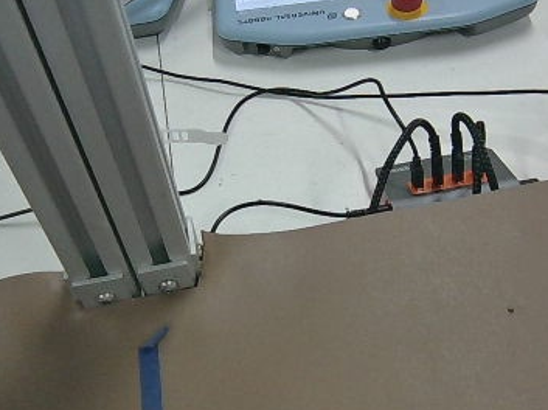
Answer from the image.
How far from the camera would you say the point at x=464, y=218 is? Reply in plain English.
It's 0.405 meters away.
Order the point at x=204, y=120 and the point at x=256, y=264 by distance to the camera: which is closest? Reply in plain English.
Should be the point at x=256, y=264.
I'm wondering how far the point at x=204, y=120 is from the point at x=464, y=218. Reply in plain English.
About 0.297 meters.
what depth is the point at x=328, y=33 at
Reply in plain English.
Depth: 0.648 meters.
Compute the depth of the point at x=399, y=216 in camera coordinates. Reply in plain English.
Looks like 0.409 meters.
